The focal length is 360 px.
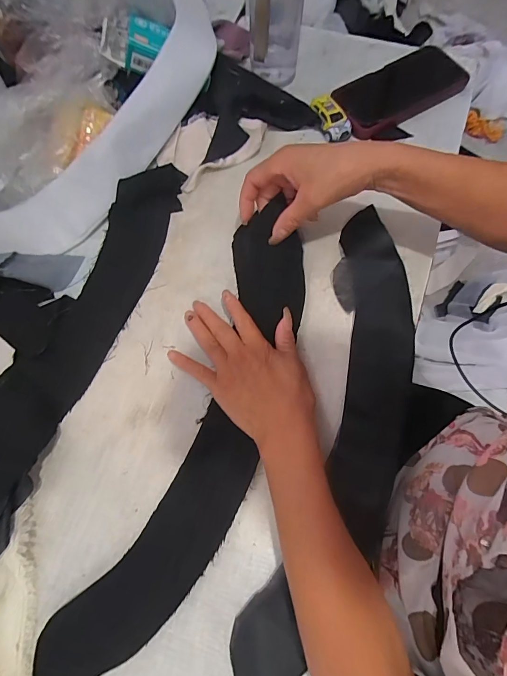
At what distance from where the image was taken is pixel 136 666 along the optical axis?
27.1 cm

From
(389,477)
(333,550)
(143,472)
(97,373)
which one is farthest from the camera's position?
(389,477)

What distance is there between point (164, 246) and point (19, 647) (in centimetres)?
39.7

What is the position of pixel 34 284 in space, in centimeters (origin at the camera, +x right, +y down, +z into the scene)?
(-23.0, -5.5, 37.3)

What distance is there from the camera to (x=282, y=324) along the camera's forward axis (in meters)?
0.35

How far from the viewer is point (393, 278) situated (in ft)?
1.25

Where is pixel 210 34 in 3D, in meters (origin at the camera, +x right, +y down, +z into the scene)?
(-0.056, -0.390, 0.486)

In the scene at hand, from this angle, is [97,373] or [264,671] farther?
[97,373]

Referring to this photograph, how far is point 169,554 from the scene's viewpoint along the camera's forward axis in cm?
30.1

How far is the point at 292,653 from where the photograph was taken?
0.28 m

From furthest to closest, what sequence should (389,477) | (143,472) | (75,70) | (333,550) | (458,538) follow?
(389,477)
(75,70)
(143,472)
(458,538)
(333,550)

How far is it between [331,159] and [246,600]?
1.263ft

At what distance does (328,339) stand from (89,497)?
275 mm

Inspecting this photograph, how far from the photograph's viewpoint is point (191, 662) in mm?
277

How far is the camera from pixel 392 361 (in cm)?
51.7

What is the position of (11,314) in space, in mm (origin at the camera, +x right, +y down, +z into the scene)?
(-240, -22, 348)

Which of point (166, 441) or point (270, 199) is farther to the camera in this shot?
point (270, 199)

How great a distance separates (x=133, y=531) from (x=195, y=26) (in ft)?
1.92

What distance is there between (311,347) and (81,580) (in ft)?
0.98

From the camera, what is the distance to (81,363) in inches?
14.52

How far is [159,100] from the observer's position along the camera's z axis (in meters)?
0.44

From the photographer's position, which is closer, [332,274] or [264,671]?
[264,671]

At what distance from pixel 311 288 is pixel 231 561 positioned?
0.28 metres
